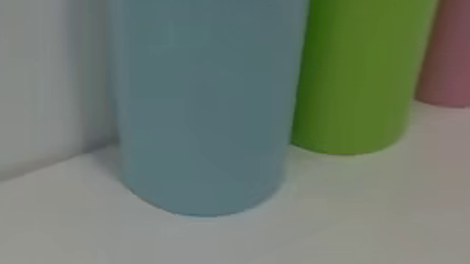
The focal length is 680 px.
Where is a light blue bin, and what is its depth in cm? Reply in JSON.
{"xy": [209, 52], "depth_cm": 47.8}
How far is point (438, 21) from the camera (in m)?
0.684
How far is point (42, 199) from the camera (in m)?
0.583
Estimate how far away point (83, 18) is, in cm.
56.8
